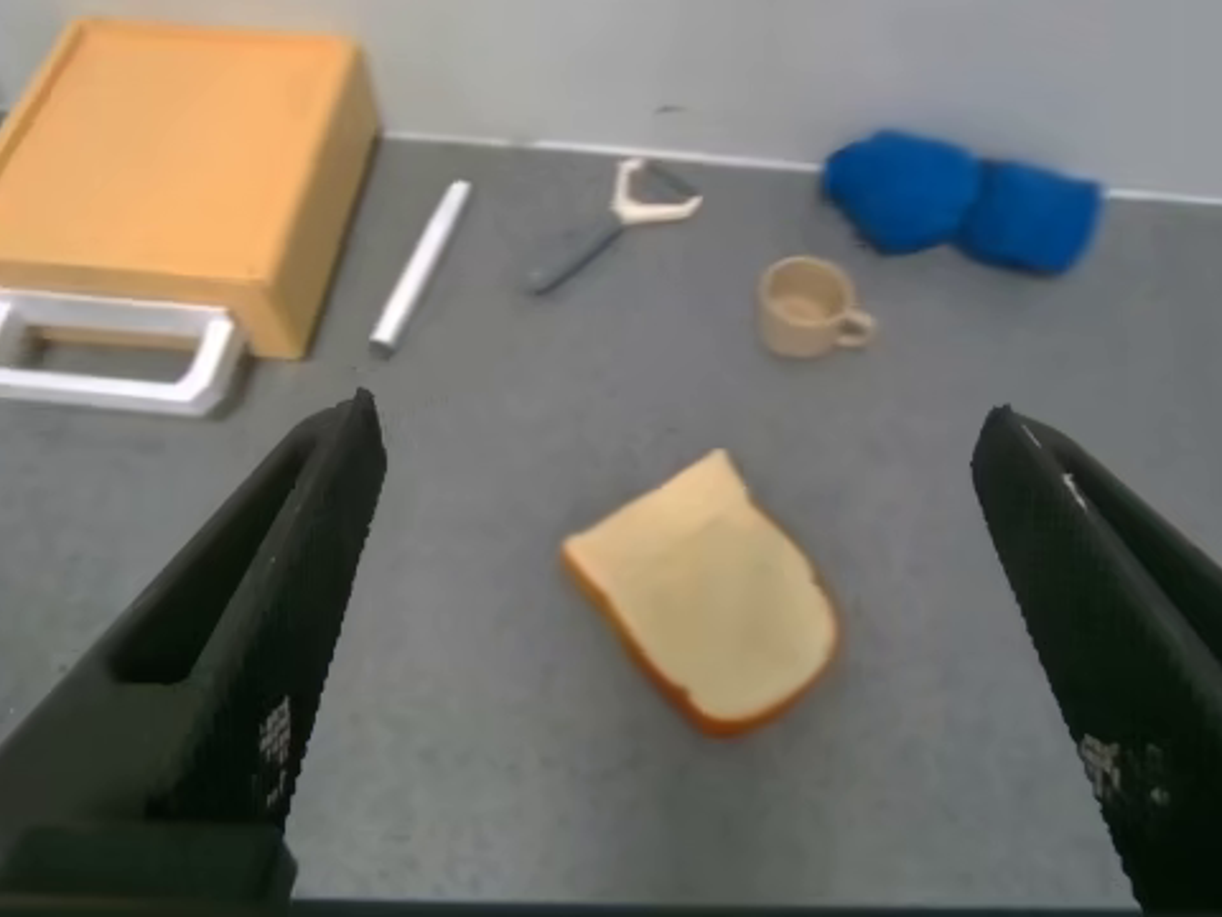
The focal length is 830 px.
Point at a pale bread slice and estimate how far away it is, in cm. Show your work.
Location: (706, 589)
Edge pixels: (637, 497), (790, 701)
Size in the image = sqrt((790 - 637)^2 + (701 - 497)^2) = 255 px
True size ≈ 13.1 cm
Depth = focal length * true size / size in the image = 830 * 13.1 / 255 = 42.6 cm
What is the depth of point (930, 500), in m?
0.477
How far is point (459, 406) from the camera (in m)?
0.501
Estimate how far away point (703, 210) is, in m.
0.580
